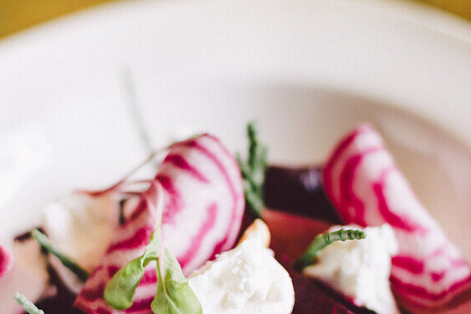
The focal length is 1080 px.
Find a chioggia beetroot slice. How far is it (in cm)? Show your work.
Pixel: (410, 222)
Endpoints: (341, 140), (455, 305)
Apparent size = √((455 − 341)² + (305 − 140)²) = 201 px
Actual size ≈ 5.9 cm
Depth = focal length × actual size / apparent size = 1080 × 5.9 / 201 = 31.7 cm
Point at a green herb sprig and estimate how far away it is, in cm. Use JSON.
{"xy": [167, 291], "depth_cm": 27.4}
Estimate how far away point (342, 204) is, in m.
0.327
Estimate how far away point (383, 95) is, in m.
0.362
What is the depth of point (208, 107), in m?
0.381
